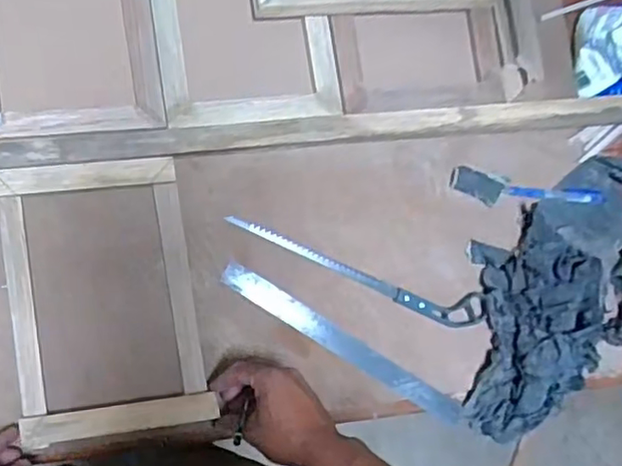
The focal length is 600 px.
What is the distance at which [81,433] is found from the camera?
0.562 meters

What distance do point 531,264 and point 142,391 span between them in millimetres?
477

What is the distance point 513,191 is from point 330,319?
10.99 inches

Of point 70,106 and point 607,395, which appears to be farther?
point 607,395

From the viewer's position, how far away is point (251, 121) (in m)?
0.709

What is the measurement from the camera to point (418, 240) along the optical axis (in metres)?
0.775

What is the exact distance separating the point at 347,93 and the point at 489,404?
401mm

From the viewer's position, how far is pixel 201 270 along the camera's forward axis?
664 millimetres

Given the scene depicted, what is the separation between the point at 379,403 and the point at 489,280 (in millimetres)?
198

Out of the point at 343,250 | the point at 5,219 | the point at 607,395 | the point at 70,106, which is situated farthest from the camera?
the point at 607,395

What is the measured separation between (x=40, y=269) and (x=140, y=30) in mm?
292

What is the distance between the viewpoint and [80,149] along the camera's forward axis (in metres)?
0.643

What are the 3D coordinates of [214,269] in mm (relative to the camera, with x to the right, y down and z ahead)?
(-110, 42, 672)

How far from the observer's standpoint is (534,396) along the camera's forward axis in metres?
0.737

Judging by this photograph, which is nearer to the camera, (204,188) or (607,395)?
(204,188)

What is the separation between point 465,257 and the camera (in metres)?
0.789

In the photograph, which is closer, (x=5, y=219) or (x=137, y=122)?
(x=5, y=219)

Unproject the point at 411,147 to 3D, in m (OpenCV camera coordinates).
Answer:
(0.111, -0.094, 0.794)

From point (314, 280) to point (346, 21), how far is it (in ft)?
1.012

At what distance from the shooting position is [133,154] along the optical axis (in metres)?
0.659

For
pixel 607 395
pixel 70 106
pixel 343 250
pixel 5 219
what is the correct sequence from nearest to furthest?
1. pixel 5 219
2. pixel 70 106
3. pixel 343 250
4. pixel 607 395

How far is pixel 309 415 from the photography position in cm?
54.3

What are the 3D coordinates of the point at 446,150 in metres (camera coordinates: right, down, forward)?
(0.153, -0.090, 0.806)
